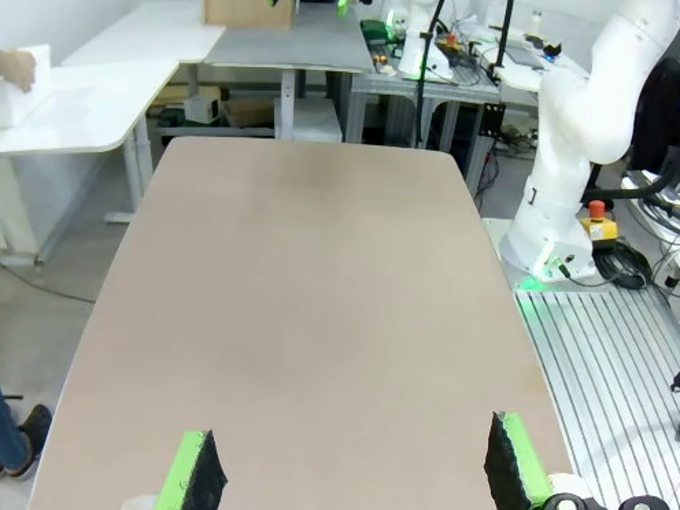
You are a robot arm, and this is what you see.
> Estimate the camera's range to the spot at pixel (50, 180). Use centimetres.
Roughly 201.6 cm
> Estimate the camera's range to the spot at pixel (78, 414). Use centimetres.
Roughly 49.0 cm
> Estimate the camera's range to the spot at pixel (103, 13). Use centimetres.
Roughly 239.1 cm
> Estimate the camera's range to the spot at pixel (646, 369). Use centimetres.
Roughly 80.6 cm
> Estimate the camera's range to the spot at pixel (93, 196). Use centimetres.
Roughly 243.2 cm
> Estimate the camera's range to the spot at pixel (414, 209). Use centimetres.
Roughly 86.7 cm
